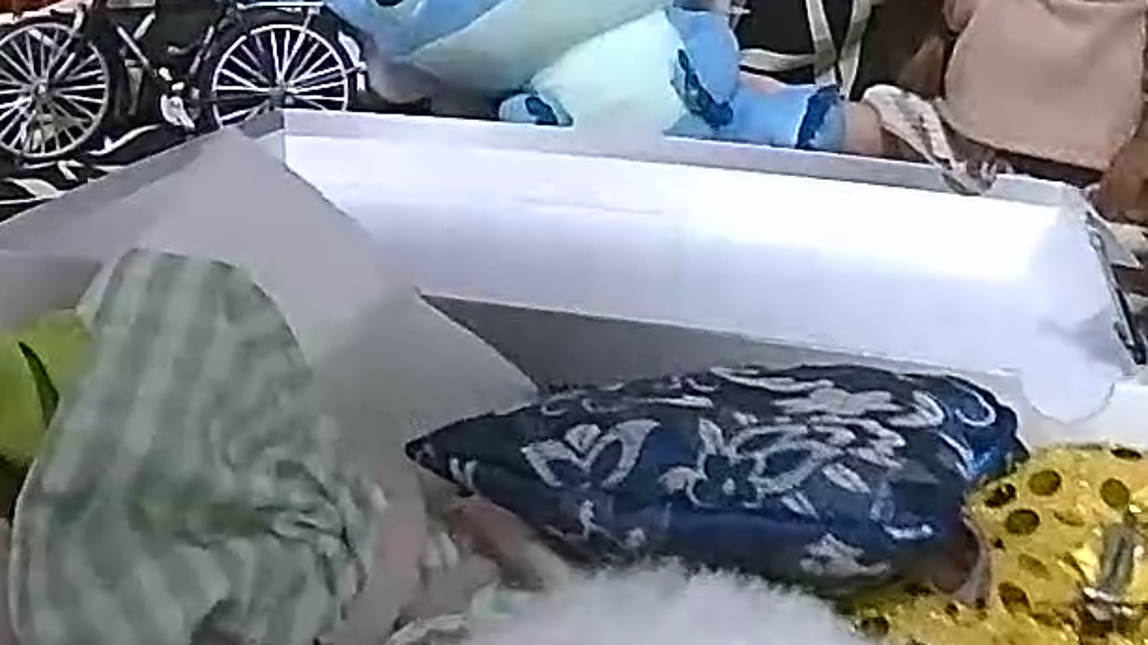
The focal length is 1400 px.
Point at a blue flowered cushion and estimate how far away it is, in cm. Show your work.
Position in the image: (767, 470)
Endpoints: (440, 474), (993, 474)
Apparent size = 993 - 440 = 553 px
Real size ~ 7.6 cm
Depth = focal length * real size / apparent size = 1400 * 7.6 / 553 = 19.2 cm
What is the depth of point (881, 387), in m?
0.209
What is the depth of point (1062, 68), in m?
0.495
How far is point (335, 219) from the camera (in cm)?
22.4
